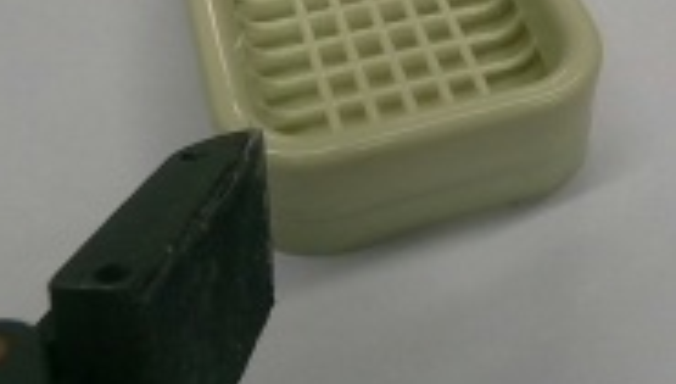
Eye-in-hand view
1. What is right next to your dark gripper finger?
A pale dish with a grid inside
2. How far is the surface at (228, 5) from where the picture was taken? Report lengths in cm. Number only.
18.3
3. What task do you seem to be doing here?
I seem to be reaching toward a pale, grid-bottomed dish, perhaps to grasp or move it.
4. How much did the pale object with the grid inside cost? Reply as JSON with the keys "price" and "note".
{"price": null, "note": "The price can't be told from the photo."}
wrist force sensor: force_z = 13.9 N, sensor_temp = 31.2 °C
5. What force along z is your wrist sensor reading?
My wrist sensor reads a z force of 13.9 N.
